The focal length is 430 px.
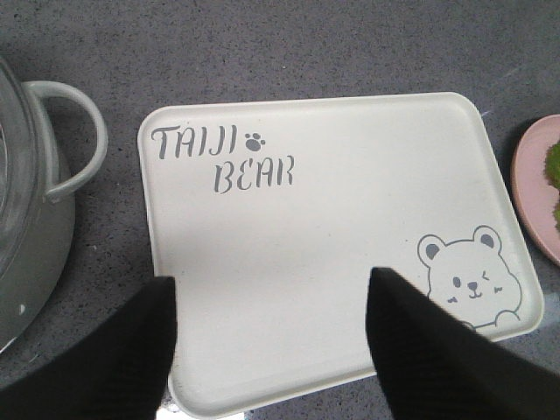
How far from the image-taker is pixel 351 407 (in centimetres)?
36.7

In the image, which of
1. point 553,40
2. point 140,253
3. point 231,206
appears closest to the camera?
point 140,253

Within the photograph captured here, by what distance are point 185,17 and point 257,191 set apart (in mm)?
192

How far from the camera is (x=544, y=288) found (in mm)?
461

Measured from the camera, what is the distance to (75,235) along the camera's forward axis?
1.147 ft

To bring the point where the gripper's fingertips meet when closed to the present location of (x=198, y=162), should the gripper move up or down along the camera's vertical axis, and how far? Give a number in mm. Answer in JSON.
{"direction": "up", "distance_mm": 56}

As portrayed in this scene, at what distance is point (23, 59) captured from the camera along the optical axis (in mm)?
380

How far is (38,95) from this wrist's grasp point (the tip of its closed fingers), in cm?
21.3

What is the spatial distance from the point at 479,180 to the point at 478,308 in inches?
5.39

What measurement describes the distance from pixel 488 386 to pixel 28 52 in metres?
0.428

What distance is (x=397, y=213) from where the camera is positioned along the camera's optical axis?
43.4 centimetres

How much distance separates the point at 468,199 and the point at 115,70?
379 millimetres

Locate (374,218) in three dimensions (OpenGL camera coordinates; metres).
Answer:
(0.105, -0.027, -0.426)

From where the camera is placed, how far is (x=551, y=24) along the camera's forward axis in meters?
0.593

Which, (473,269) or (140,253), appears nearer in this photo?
(140,253)

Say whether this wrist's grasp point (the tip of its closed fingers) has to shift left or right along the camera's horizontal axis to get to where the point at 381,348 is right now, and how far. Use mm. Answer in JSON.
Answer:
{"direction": "right", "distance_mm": 28}

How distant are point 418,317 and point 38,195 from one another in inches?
8.28

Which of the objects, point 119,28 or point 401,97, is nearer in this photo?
point 119,28

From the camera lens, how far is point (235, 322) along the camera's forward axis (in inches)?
14.20

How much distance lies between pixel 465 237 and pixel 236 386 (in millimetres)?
272

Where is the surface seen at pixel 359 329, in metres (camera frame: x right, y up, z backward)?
(0.081, -0.124, -0.388)

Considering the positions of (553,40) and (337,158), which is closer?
(337,158)

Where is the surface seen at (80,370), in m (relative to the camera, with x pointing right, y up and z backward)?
(-0.032, -0.030, -0.074)

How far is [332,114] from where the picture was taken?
17.64 inches

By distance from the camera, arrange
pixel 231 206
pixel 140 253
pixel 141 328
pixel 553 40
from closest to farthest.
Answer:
1. pixel 141 328
2. pixel 140 253
3. pixel 231 206
4. pixel 553 40

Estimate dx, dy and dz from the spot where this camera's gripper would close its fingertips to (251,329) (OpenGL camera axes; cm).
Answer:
(-1.4, -8.6, -24.2)

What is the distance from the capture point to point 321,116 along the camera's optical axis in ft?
1.454
